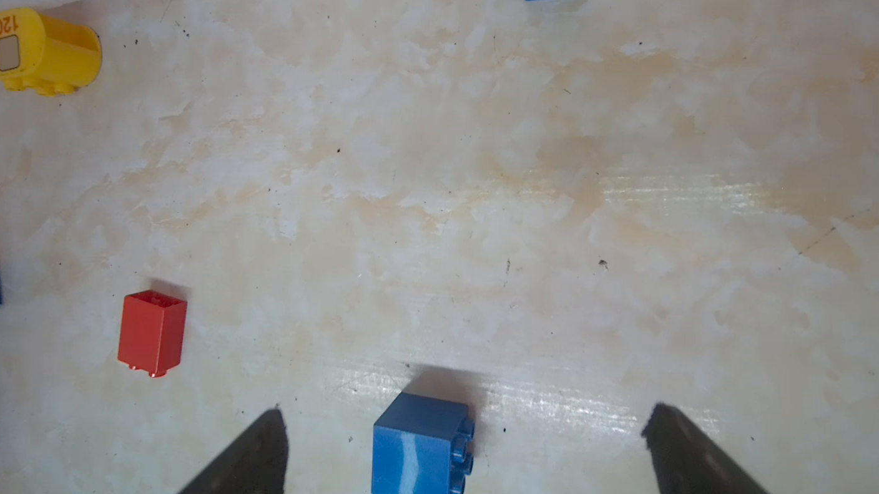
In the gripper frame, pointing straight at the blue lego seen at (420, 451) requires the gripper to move down.
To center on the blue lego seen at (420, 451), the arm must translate left.
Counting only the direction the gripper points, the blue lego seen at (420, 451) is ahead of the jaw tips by 2 in.
